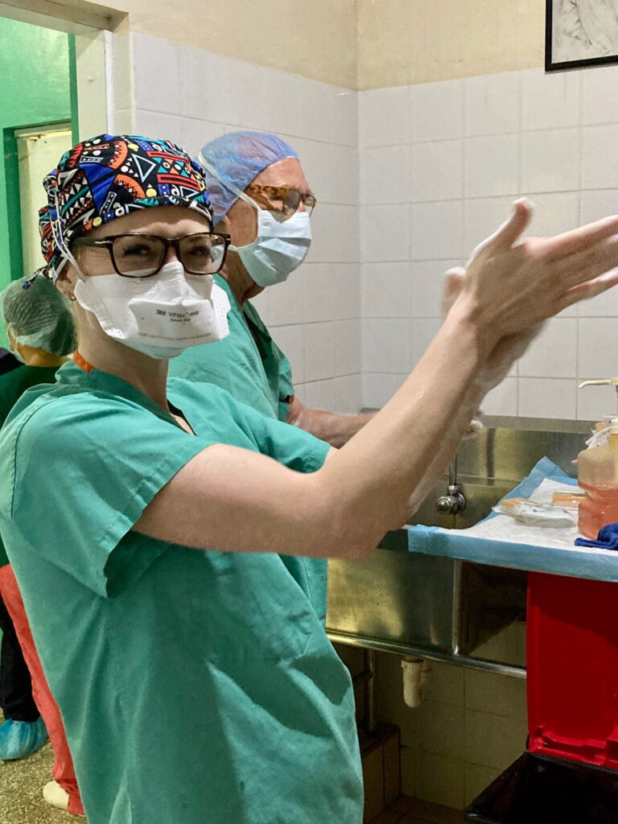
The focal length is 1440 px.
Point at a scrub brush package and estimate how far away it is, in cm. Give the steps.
Location: (536, 512)
Edge pixels: (493, 507), (576, 521)
Apparent span = sqrt((576 - 493)^2 + (521 - 507)^2) = 84 px
Actual span ≈ 10.6 cm
Depth = focal length * actual span / apparent span = 1440 * 10.6 / 84 = 181.7 cm
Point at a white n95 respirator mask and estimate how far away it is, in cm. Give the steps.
Location: (158, 309)
Edge pixels: (76, 299), (227, 317)
Apparent span = sqrt((227 - 76)^2 + (317 - 299)^2) = 152 px
Actual span ≈ 13.5 cm
Depth = focal length * actual span / apparent span = 1440 * 13.5 / 152 = 127.9 cm
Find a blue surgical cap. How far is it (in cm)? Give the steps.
Location: (239, 164)
Edge pixels: (208, 192), (275, 134)
Apparent span = sqrt((275 - 208)^2 + (192 - 134)^2) = 89 px
Actual span ≈ 10.9 cm
Depth = focal length * actual span / apparent span = 1440 * 10.9 / 89 = 176.4 cm
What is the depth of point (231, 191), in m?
1.780
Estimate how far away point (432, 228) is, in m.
2.368
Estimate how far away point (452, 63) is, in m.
2.321
